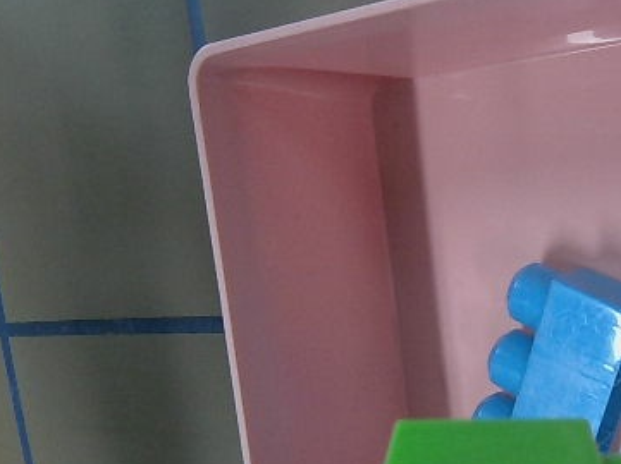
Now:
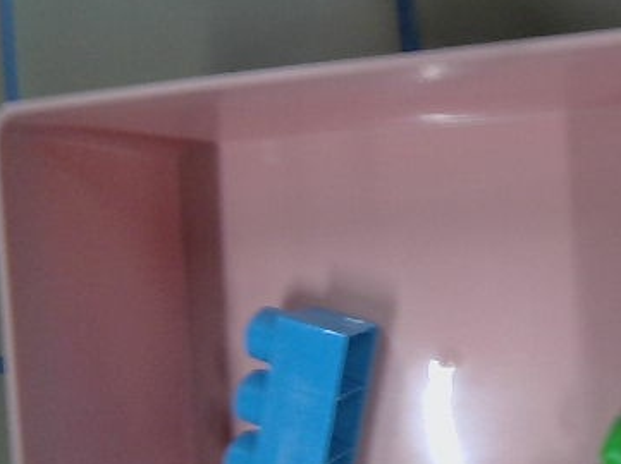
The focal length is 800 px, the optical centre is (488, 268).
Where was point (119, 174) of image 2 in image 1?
[314, 119]
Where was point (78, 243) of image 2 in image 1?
[279, 195]
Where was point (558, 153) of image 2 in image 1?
out of view
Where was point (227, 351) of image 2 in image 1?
[439, 311]
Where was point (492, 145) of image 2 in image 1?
out of view
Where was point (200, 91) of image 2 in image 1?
[409, 12]
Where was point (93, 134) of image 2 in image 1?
[288, 77]
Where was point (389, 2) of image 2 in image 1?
out of view
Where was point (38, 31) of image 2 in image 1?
out of view
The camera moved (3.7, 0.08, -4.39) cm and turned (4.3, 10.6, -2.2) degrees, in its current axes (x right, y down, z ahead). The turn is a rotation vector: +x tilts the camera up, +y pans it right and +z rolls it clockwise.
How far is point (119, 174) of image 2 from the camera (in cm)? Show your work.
In image 1: (314, 119)
Lens distortion: small
With the camera's turn undone = (314, 119) rotated by (-4.3, -10.6, 2.2) degrees = (159, 164)
Parallax in x = 159 - 119 = 40 px
Pixels from centre = 159 - 488 = -329 px
Depth = (focal length × move right - pixels from centre × move ahead) / parallax = (800 × 3.7 - (-329) × (-4.39)) / 40 = (2960 - 1444.31) / 40 = 1515.69 / 40 = 37.9 cm
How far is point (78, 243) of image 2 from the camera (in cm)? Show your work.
In image 1: (279, 195)
Lens distortion: small
With the camera's turn undone = (279, 195) rotated by (-4.3, -10.6, 2.2) degrees = (114, 241)
Parallax in x = 114 - 78 = 36 px
Pixels from centre = 114 - 488 = -374 px
Depth = (focal length × move right - pixels from centre × move ahead) / parallax = (800 × 3.7 - (-374) × (-4.39)) / 36 = (2960 - 1641.86) / 36 = 1318.14 / 36 = 36.6 cm
